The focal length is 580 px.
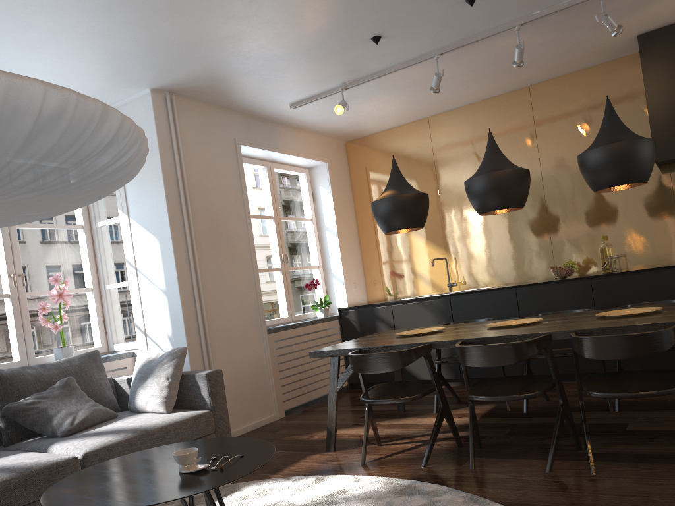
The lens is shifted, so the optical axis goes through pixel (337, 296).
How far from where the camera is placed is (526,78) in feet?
17.9

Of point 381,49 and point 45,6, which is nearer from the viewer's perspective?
point 45,6

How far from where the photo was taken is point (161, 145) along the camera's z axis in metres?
4.47

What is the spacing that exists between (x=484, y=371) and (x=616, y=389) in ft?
8.63

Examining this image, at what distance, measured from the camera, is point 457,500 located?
107 inches

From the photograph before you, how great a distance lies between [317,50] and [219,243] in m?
1.71

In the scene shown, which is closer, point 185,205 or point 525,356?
point 525,356

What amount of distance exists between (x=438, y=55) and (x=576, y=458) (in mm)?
3100

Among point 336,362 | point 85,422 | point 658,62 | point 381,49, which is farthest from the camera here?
point 658,62

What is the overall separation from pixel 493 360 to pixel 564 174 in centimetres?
330

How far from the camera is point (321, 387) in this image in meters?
5.90

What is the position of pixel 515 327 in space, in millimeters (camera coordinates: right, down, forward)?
(1086, 189, 3562)

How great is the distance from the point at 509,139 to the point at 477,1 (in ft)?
7.29

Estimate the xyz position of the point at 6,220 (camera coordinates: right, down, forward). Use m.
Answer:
(-1.14, -0.26, 2.01)

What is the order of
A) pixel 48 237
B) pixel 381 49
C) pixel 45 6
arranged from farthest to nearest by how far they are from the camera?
pixel 48 237 → pixel 381 49 → pixel 45 6

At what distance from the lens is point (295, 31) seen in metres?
3.85

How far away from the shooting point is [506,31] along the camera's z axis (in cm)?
423

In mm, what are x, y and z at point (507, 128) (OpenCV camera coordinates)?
(1703, -1687, 5827)

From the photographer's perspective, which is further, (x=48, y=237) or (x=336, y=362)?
(x=48, y=237)

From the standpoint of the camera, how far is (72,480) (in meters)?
2.22

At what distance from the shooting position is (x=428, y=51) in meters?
4.48

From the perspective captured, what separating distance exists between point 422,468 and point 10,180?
252 cm

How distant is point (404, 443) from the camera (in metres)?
3.85
